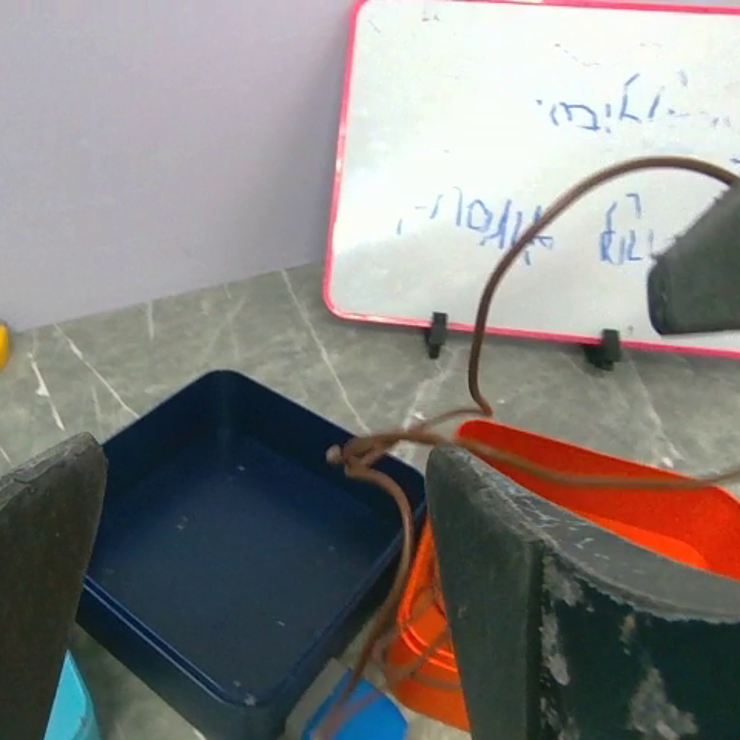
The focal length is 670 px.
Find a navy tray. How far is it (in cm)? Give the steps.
Position in the image: (248, 543)
Opposite edges: (132, 669), (322, 418)
Apparent size = √((322 - 132)² + (669 - 418)²) = 315 px
Physical size ≈ 19.3 cm
Depth = focal length × physical size / apparent size = 670 × 19.3 / 315 = 41.1 cm
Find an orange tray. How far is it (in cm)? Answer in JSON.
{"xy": [692, 524], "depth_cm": 43.8}
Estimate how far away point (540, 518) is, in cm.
9.7
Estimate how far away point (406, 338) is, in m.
0.630
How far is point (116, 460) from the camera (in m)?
0.435
